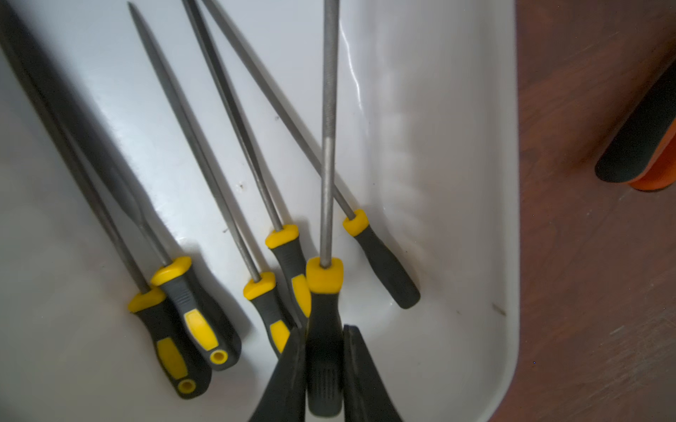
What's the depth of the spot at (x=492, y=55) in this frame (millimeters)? It's 64 millimeters away.
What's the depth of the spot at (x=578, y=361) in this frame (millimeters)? It's 247 millimeters away.
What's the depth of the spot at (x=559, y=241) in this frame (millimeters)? It's 182 millimeters away.
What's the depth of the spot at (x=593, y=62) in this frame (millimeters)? It's 140 millimeters away.
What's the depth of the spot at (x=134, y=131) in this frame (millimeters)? It's 92 millimeters away.
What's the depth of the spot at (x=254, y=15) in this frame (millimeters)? It's 90 millimeters away.
